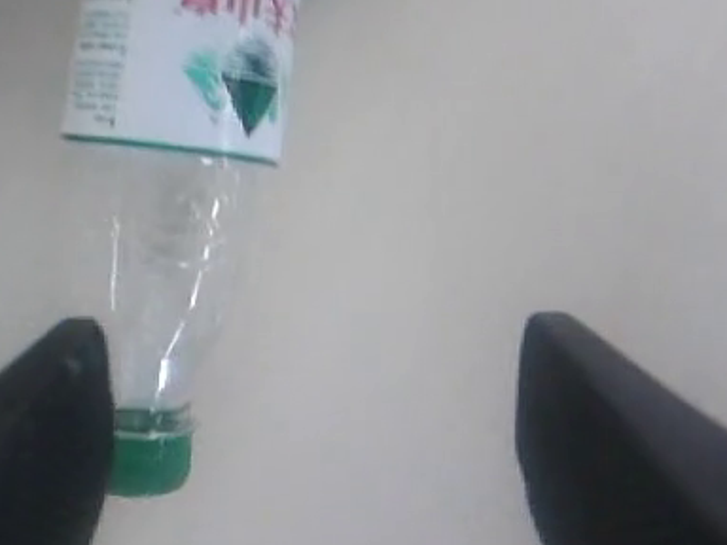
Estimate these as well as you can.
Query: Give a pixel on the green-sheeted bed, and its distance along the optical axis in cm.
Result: I'd need a view that shows the green-sheeted bed, and this one doesn't.
Query: What's the straight distance from the point at (82, 154) over to the point at (591, 434) in cm?
Result: It comes to 23.9 cm.
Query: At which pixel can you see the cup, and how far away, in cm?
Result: I'd need a view that shows the cup, and this one doesn't.
